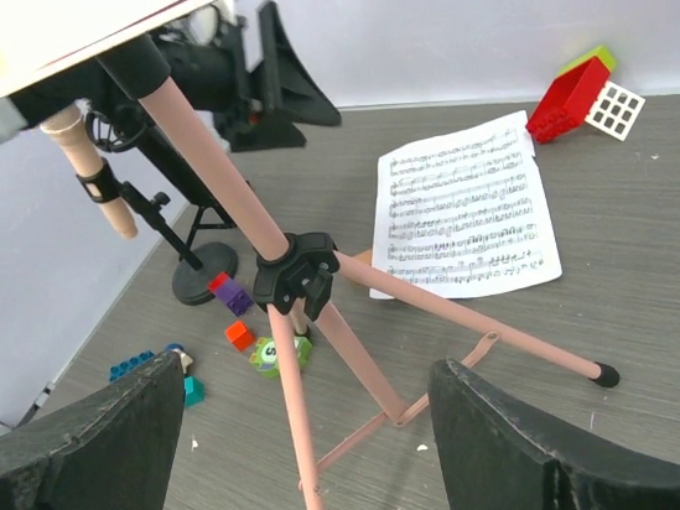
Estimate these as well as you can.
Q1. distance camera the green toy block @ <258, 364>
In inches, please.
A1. 26

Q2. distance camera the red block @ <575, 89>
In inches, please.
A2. 25

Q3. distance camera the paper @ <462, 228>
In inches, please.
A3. 26

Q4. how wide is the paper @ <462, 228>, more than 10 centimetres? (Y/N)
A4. Y

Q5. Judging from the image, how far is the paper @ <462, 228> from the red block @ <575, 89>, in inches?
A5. 8

